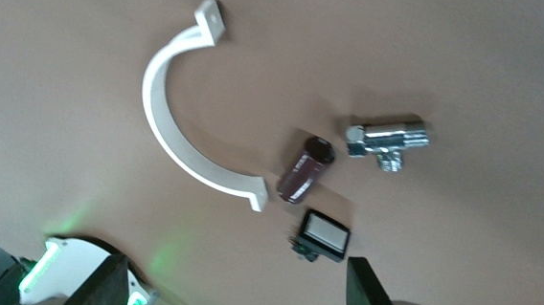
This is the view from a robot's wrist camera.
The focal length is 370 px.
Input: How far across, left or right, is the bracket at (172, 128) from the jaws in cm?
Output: left by 7.5
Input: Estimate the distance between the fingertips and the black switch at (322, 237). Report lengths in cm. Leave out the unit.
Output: 20.9
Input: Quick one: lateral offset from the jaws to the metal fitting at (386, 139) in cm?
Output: right by 10.5
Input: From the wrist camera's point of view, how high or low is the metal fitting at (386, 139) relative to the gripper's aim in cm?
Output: up by 5.0
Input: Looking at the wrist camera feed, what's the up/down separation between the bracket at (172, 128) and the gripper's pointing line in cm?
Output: up by 5.3
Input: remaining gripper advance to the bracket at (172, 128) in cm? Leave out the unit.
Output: 20.1
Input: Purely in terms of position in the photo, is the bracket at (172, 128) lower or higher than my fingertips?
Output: higher
